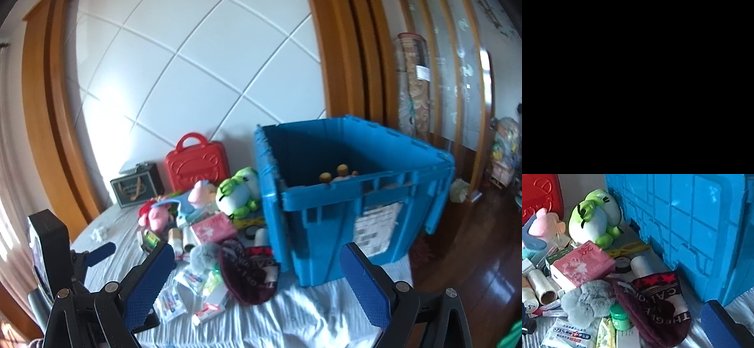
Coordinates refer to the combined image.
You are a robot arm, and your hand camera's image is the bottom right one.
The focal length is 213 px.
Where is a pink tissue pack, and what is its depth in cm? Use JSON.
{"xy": [581, 264], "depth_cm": 44.5}
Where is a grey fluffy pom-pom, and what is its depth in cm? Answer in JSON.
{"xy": [588, 302], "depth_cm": 36.0}
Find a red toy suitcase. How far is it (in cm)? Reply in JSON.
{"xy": [523, 199], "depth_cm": 71.8}
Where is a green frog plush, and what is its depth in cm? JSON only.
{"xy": [595, 218], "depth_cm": 54.7}
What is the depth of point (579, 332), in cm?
37.8
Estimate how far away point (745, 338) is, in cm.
6.8
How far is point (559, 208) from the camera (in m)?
0.799
